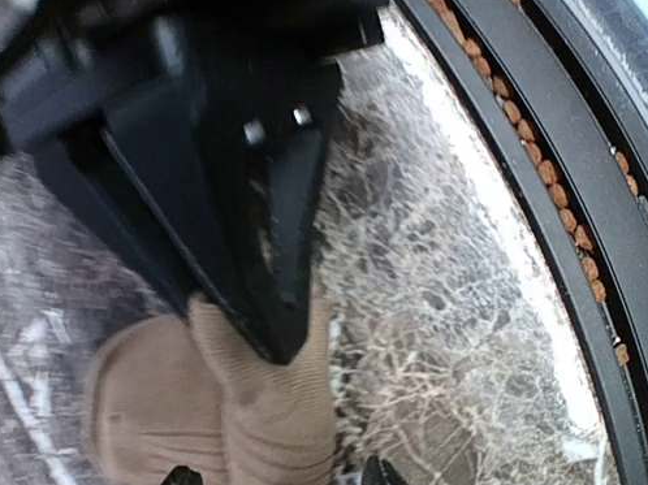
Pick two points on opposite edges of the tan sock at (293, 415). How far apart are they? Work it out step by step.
True size ~ 3.1 cm
Endpoints: (225, 420), (334, 413)
Size in pixels = sqrt((334 - 225)**2 + (420 - 413)**2) = 109 px
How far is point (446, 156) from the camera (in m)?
0.14
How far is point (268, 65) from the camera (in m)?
0.09
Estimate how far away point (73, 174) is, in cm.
8.8
